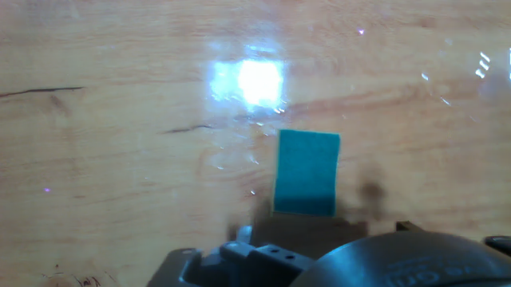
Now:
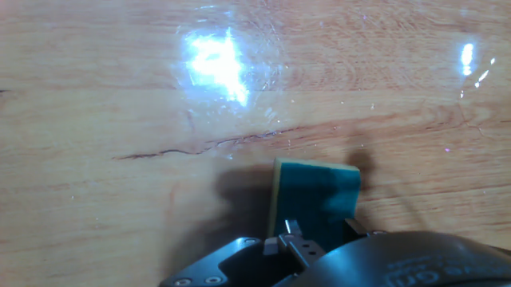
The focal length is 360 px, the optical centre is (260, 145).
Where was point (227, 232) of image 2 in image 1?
[243, 188]
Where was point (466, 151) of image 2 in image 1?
[432, 120]
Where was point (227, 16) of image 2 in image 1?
[240, 26]
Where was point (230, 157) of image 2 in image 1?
[244, 130]
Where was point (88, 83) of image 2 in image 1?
[141, 79]
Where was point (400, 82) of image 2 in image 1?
[374, 68]
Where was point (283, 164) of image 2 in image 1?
[282, 130]
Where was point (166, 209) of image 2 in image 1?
[197, 170]
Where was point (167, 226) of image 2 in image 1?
[198, 184]
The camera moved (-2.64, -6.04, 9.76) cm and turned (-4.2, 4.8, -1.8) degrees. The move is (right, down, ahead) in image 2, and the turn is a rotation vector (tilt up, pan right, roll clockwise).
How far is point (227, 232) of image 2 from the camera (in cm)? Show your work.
In image 1: (243, 188)
Lens distortion: small
Without the rotation = (243, 188) rotated by (4.2, -4.8, 1.8) degrees = (212, 161)
Shift in y = 161 - 232 = -71 px
Pixels from centre = 161 - 145 = 16 px
Depth = (focal length * move down - pixels from centre * move ahead) / shift = (360 * (-6.04) - 16 * 9.76) / (-71) = (-2174.4 - 156.16) / (-71) = -2330.56 / (-71) = 32.8 cm
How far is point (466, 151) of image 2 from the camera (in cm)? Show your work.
In image 1: (432, 120)
Lens distortion: small
Without the rotation = (432, 120) rotated by (4.2, -4.8, 1.8) degrees = (398, 99)
Shift in x = 398 - 466 = -68 px
Pixels from centre = 398 - 260 = 138 px
Depth = (focal length * move right - pixels from centre * move ahead) / shift = (360 * (-2.64) - 138 * 9.76) / (-68) = (-950.4 - 1346.88) / (-68) = -2297.28 / (-68) = 33.8 cm
